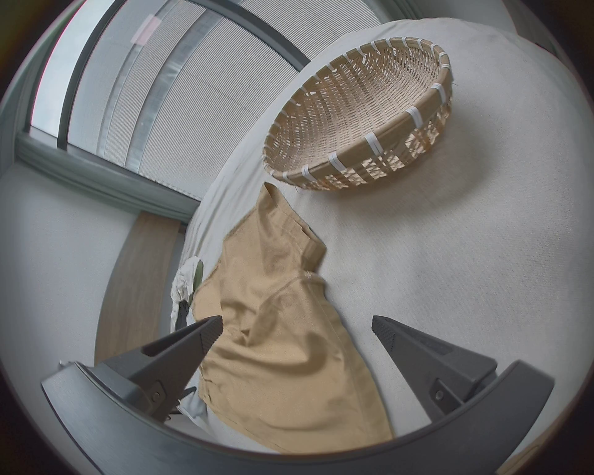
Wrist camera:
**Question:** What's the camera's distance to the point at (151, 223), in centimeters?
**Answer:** About 108.1 cm.

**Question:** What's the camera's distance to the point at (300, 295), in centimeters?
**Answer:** About 15.2 cm.

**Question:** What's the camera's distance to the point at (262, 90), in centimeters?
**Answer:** About 84.5 cm.

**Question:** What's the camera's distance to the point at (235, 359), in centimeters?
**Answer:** About 23.2 cm.

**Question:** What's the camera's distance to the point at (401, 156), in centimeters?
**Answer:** About 11.1 cm.

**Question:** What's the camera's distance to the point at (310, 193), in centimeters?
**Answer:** About 24.2 cm.

